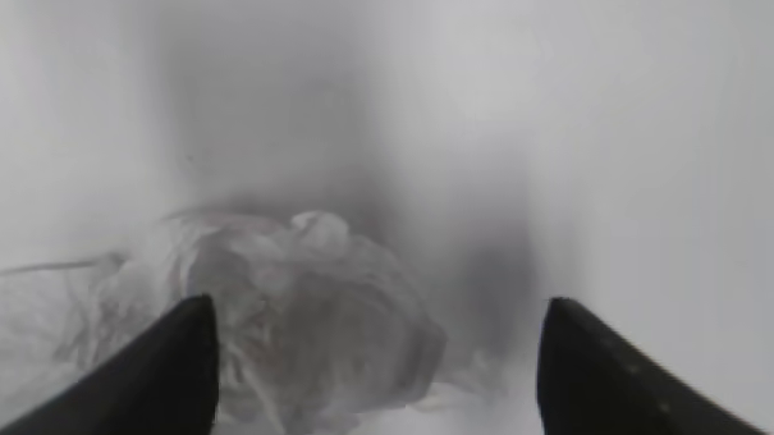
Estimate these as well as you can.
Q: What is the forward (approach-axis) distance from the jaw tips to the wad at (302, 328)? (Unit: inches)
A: It's 1.0 inches.
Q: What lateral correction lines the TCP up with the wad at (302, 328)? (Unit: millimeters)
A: I'd say 18 millimeters left.
